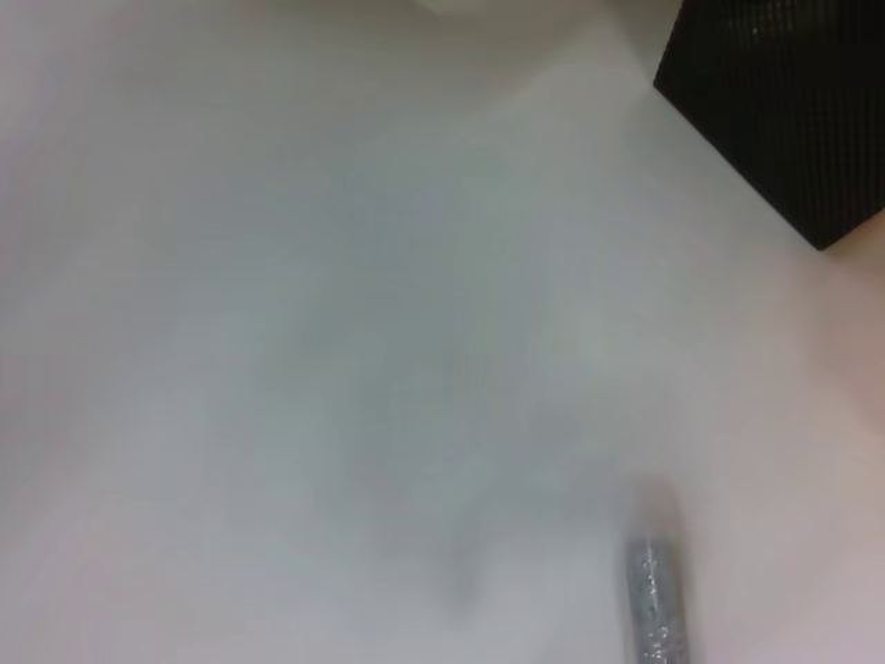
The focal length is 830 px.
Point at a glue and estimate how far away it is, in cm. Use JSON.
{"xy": [650, 595], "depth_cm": 22.6}
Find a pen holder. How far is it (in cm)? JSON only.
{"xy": [788, 96], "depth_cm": 20.3}
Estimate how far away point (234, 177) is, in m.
0.261
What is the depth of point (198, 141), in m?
0.264
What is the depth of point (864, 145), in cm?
19.7
